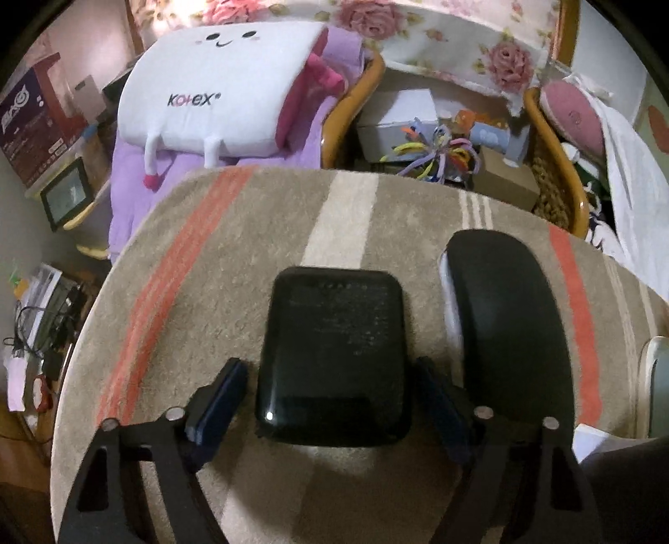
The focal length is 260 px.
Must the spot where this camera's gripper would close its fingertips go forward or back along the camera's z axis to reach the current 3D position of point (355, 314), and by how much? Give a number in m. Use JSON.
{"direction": "back", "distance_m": 0.021}

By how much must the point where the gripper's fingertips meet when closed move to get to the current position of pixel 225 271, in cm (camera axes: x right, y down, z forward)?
(-6.3, -4.8, 1.5)

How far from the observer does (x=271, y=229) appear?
160 mm

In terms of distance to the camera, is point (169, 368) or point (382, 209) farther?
point (382, 209)

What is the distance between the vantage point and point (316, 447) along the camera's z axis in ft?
0.32

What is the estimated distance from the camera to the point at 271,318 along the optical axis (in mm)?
110

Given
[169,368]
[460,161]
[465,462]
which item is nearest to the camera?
[465,462]

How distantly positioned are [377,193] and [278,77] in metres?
0.26

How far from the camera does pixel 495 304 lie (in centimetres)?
9.9

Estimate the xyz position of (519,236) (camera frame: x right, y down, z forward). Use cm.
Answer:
(15.0, -4.3, 16.0)

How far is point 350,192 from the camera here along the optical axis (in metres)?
0.18

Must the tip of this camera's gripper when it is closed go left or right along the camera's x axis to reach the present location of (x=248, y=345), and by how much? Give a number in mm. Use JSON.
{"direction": "left", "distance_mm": 42}

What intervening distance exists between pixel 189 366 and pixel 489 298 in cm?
15.0

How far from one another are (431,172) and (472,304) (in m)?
0.33

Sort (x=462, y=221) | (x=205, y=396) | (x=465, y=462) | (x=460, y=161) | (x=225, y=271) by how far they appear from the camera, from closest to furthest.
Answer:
1. (x=465, y=462)
2. (x=205, y=396)
3. (x=225, y=271)
4. (x=462, y=221)
5. (x=460, y=161)

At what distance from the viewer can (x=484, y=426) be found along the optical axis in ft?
0.20

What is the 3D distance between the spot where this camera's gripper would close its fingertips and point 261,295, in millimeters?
52

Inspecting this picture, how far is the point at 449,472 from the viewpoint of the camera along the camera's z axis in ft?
0.29

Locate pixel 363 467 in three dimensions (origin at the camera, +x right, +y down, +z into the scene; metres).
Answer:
(0.015, 0.078, 0.093)

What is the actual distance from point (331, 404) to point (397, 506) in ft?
0.20

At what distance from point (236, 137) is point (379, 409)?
0.38 metres

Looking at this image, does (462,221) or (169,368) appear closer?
(169,368)

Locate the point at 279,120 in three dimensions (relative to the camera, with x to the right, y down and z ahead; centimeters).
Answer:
(-6.8, -22.7, 28.6)

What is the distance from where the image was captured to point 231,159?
0.35 metres

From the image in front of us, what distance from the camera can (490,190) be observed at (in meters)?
0.45

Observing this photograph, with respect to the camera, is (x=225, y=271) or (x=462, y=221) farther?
(x=462, y=221)

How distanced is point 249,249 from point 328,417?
0.11m
